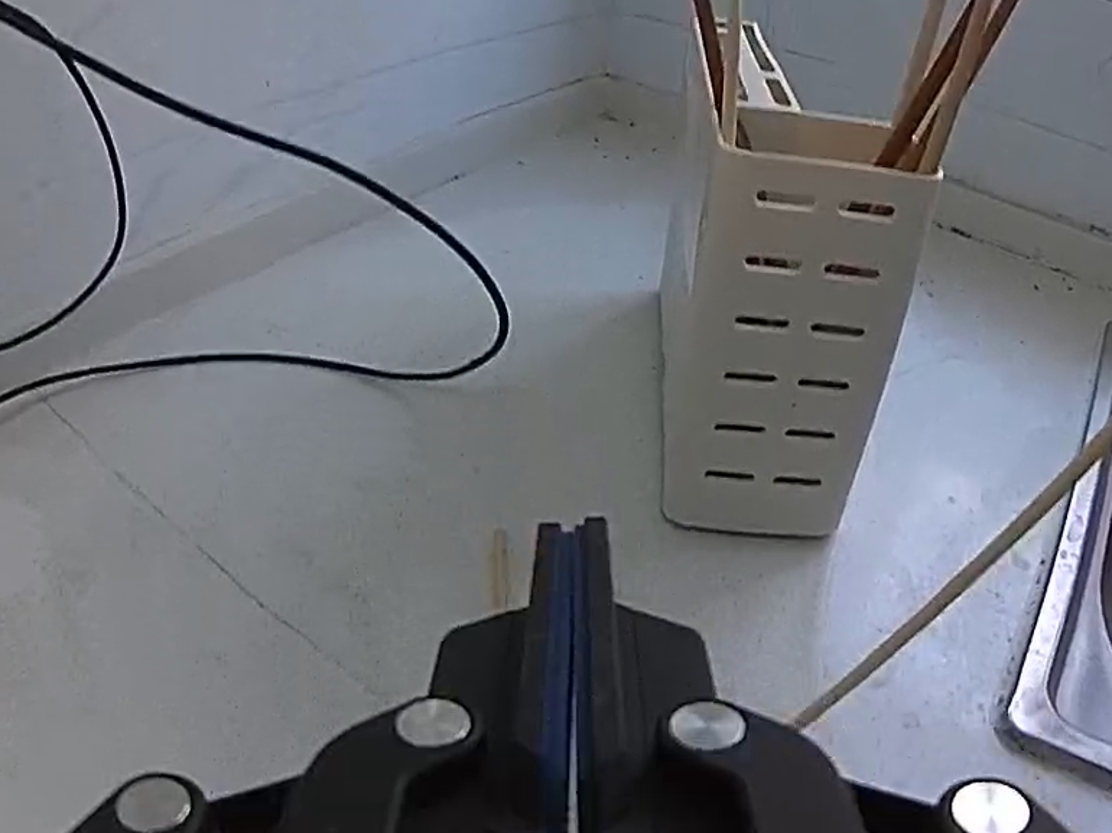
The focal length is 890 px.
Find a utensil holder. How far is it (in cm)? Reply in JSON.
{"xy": [795, 240], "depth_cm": 29.0}
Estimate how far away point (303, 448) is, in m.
0.394
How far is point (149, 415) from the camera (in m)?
0.402
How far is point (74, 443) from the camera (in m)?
0.379
